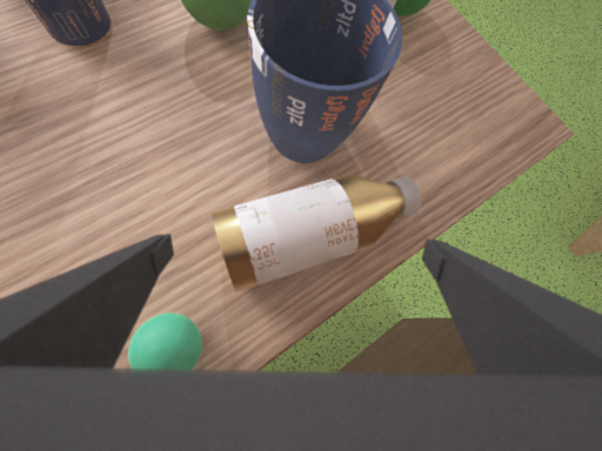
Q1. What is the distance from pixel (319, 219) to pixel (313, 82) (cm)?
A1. Around 7.9 cm

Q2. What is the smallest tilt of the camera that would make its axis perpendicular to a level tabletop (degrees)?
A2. Around 18°

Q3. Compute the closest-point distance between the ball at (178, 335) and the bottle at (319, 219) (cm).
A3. Around 3.3 cm

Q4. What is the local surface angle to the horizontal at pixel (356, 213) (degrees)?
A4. Around 16°

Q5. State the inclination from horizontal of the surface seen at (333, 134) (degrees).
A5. Around 84°

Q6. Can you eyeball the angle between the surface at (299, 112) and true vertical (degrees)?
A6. Around 2°

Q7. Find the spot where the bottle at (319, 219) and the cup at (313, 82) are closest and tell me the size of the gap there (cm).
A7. Around 2.3 cm

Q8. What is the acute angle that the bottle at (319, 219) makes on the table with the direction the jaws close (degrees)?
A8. Around 20°

